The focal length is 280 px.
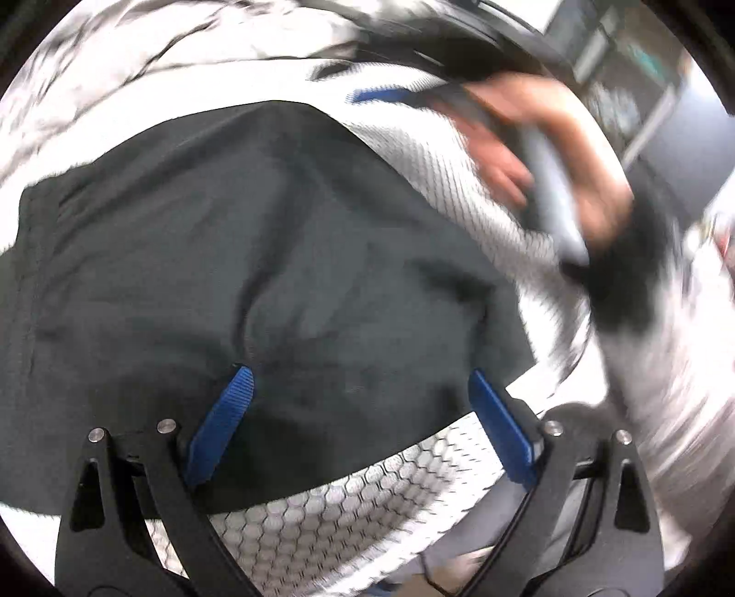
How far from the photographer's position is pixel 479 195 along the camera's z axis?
0.319m

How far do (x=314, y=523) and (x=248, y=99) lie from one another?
1.559 feet

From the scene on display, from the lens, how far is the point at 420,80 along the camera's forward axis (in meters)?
0.489

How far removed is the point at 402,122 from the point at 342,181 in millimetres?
241

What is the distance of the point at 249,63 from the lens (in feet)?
1.307

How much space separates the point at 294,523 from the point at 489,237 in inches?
12.09

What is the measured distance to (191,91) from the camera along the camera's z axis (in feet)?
1.034

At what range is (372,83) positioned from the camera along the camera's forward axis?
0.415m

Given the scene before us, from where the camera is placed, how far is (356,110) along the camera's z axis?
35.1 centimetres

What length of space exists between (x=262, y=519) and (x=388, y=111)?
489 mm

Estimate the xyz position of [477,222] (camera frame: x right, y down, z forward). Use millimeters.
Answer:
(131, -75, 288)

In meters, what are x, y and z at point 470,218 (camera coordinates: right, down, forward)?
(0.122, -0.079, 0.287)

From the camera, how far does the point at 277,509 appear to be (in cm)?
11.3

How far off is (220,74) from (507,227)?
0.545 metres

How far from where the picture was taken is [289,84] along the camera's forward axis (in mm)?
362

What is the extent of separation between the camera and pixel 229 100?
0.310 meters

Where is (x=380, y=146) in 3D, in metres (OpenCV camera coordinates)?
(0.026, -0.177, 0.315)
